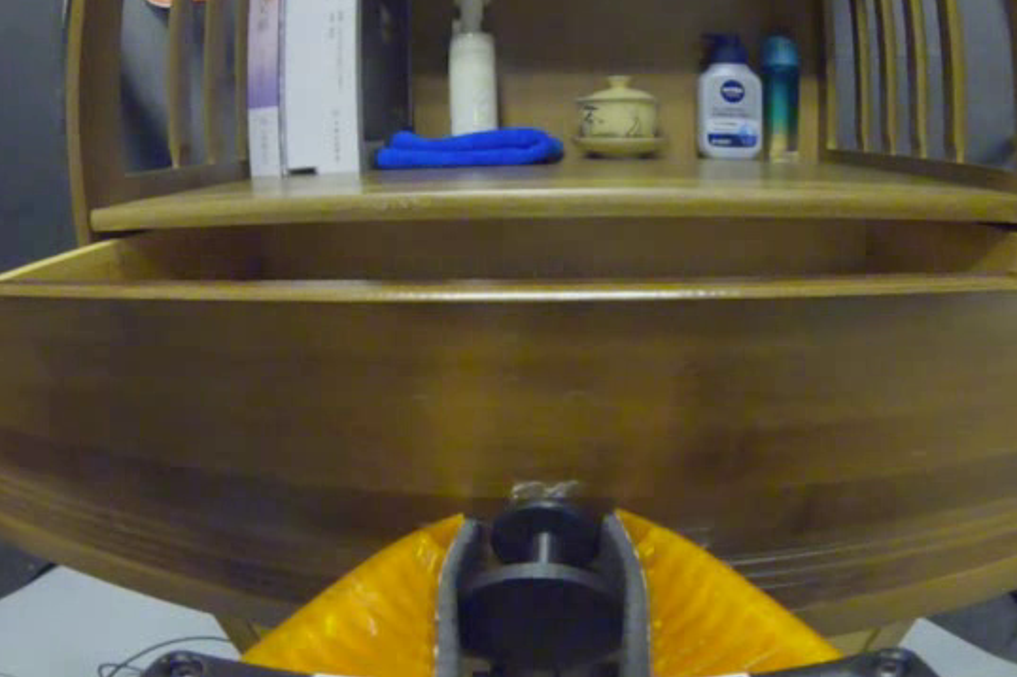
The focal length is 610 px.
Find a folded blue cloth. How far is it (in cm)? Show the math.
Pixel: (467, 148)
Opposite edges: (374, 151), (561, 145)
Size in pixels = sqrt((561 - 374)**2 + (151 - 145)**2) = 187 px
True size ~ 14.6 cm
Depth = focal length * true size / size in pixels = 610 * 14.6 / 187 = 47.6 cm
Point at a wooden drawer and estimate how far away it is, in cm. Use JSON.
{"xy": [562, 413], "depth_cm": 13.7}
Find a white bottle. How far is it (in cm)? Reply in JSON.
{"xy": [728, 101], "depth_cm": 54.0}
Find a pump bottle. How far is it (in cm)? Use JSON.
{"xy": [471, 63], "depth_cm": 53.6}
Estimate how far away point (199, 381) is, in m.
0.136
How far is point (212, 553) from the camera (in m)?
0.147
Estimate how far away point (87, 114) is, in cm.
25.7
